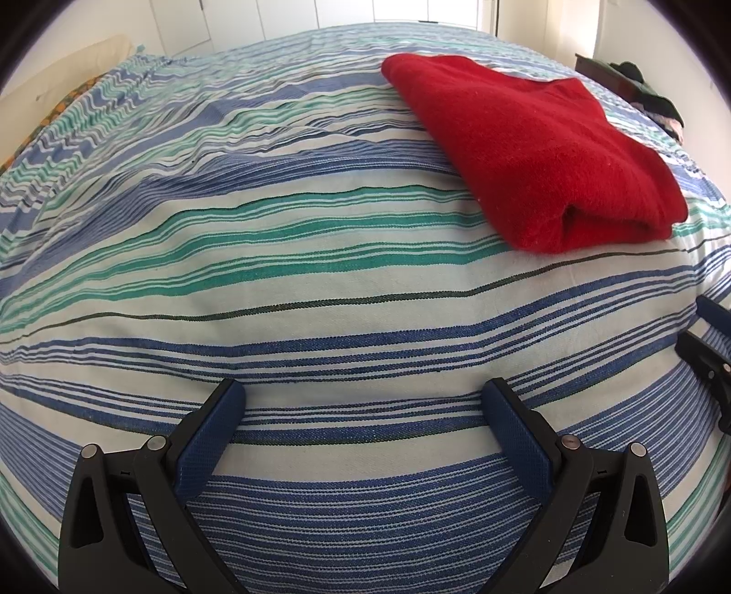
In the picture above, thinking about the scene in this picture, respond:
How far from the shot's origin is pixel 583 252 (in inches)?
4.01

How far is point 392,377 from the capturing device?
9.2 centimetres

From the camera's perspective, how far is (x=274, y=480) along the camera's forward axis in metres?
0.078

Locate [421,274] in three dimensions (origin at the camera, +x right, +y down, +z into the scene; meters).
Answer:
(0.023, -0.010, 0.105)

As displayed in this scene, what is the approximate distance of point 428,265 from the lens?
0.107m

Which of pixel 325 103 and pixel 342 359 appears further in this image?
pixel 325 103

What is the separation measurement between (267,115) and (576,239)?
0.869ft

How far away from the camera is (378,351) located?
0.307ft

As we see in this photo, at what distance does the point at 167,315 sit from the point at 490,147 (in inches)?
6.49

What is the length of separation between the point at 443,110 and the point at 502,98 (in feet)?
0.116

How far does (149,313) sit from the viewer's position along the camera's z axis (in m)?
0.108

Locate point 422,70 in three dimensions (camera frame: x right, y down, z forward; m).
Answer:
(0.047, -0.179, 0.160)

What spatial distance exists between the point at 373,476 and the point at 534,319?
3.16 inches

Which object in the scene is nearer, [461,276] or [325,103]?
[461,276]

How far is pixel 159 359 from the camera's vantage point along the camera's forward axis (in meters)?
0.097

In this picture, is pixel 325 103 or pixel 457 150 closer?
pixel 457 150

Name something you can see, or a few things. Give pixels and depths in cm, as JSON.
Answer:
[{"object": "folded fleece garment", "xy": [539, 155], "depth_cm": 8.6}]

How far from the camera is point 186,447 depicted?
62 mm
